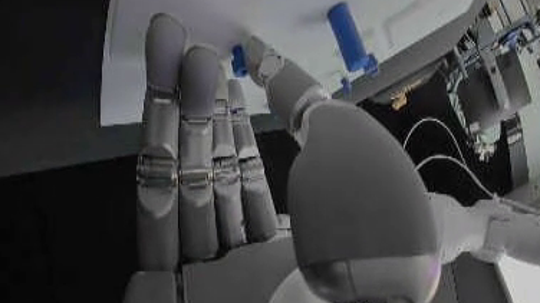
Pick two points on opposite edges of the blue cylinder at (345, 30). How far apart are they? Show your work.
Real size ≈ 3.7 cm
Opposite edges: (336, 4), (359, 69)
Size in pixels = √((359 - 336)² + (69 - 4)²) = 69 px
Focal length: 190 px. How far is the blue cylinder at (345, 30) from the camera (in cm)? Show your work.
Distance = focal length × real size / size in pixels = 190 × 3.7 / 69 = 10.2 cm
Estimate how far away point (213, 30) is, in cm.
11.6
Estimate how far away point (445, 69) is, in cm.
116.1
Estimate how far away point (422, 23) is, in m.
0.214
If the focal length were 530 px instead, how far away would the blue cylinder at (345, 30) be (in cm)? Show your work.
Distance = focal length × real size / size in pixels = 530 × 3.7 / 69 = 28.4 cm
